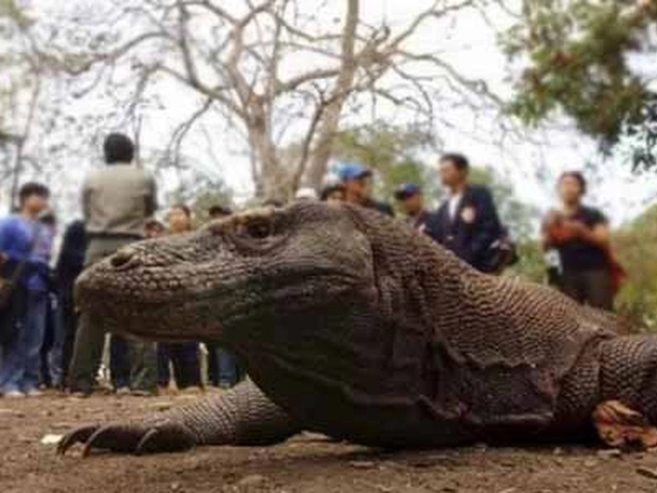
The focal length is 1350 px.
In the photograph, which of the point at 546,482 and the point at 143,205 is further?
the point at 143,205

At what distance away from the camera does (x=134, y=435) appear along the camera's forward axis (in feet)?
13.9

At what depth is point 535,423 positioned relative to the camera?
4070 millimetres

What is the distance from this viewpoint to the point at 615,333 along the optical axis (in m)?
4.55

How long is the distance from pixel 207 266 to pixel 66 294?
5385 millimetres

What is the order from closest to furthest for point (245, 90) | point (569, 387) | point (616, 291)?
point (569, 387)
point (616, 291)
point (245, 90)

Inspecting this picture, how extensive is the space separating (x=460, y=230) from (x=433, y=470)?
11.9 feet

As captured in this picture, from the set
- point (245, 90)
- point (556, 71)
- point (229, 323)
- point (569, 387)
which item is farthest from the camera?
point (245, 90)

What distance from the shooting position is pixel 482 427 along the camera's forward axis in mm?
3990

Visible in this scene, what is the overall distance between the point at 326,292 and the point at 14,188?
16.6 m

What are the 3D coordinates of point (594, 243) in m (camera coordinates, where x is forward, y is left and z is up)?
(7.25, -1.43, 0.02)

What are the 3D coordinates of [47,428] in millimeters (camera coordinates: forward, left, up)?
(5387, 1122, -728)

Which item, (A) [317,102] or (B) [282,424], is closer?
(B) [282,424]

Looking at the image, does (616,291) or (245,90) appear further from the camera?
(245,90)

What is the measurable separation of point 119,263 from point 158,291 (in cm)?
13

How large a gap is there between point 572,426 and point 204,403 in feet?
4.01

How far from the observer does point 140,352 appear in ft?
29.3

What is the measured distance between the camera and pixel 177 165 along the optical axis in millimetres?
17048

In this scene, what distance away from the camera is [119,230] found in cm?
775

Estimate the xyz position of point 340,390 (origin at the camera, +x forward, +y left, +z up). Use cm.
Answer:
(366, -3, -39)

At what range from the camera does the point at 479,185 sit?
24.7 feet

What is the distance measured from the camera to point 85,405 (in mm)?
6782

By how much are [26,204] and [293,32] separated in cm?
757
